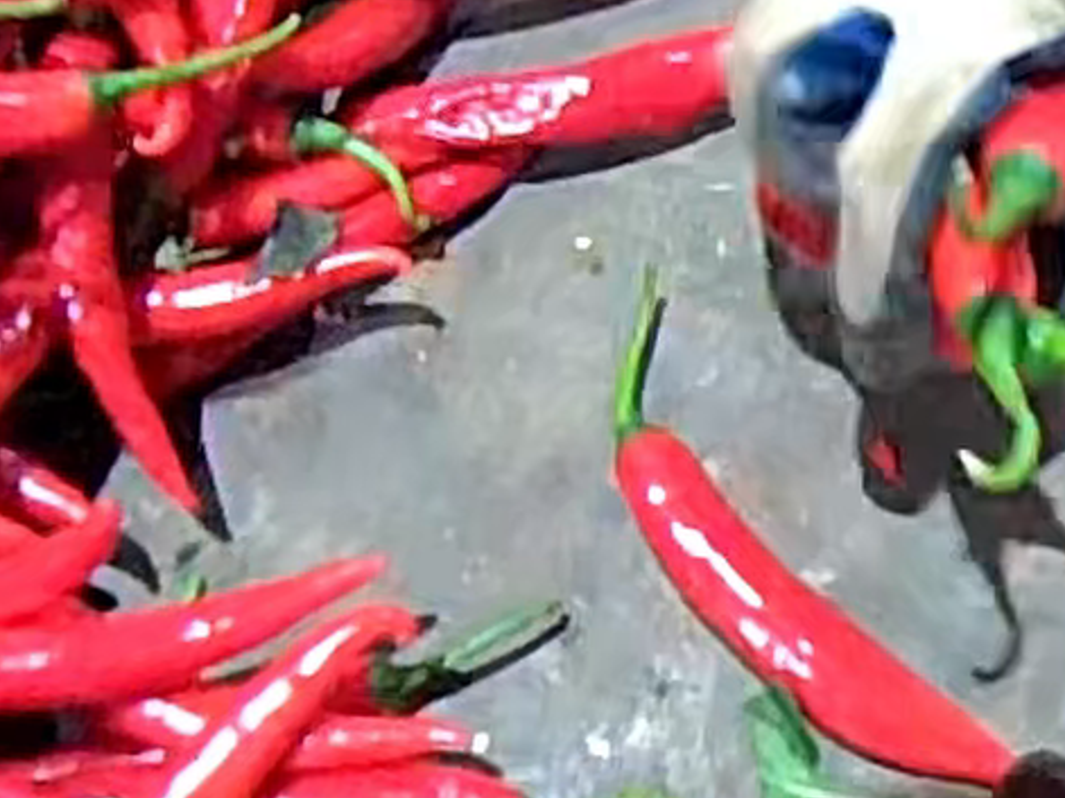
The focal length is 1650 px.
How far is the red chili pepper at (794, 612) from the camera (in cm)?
37.5
